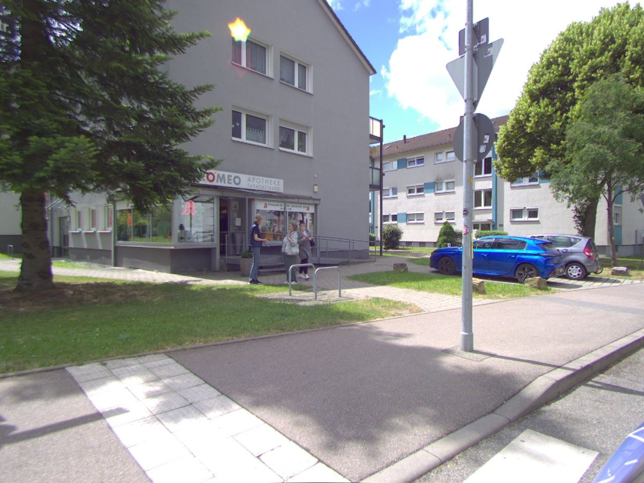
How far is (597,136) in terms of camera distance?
16982 millimetres

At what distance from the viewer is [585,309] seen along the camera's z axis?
7.88m

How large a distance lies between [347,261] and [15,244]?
19986 mm

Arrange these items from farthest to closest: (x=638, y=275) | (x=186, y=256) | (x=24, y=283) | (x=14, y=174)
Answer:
1. (x=638, y=275)
2. (x=186, y=256)
3. (x=24, y=283)
4. (x=14, y=174)

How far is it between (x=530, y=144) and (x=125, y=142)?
880 inches

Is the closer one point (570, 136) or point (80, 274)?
point (80, 274)

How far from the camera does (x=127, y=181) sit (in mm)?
8178

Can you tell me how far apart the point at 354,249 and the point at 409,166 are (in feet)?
72.1

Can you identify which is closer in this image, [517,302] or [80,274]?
[517,302]

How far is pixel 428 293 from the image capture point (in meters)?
9.51

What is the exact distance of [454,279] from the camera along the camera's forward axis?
12.0 meters

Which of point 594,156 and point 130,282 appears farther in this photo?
point 594,156

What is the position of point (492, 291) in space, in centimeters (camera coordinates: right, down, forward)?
(420, 119, 987)

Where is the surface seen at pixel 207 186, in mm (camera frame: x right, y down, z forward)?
(-4022, -1865, 14001)

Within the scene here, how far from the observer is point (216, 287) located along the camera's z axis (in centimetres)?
962

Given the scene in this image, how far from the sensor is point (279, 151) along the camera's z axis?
16.5m

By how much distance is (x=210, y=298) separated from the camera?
814 cm

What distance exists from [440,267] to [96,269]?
1244 cm

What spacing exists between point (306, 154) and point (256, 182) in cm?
364

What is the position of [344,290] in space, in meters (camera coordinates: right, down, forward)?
(0.55, 1.13, 9.71)

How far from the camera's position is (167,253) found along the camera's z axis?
13.2 meters

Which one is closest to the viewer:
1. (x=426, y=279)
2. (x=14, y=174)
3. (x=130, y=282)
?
(x=14, y=174)

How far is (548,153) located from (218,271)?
61.6ft
